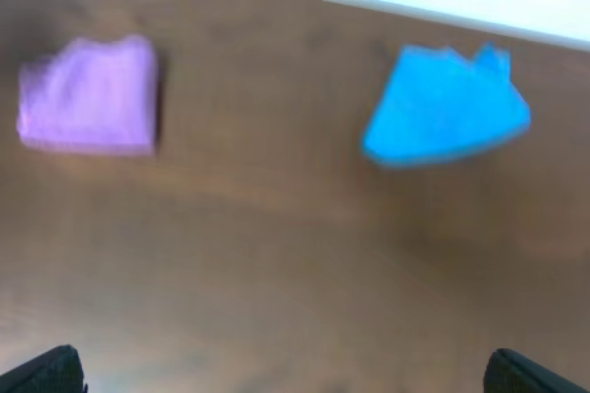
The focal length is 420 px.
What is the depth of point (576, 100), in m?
0.592
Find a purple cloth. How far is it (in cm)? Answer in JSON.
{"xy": [90, 88], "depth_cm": 49.8}
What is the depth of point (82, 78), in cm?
49.6
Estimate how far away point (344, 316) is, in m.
0.462
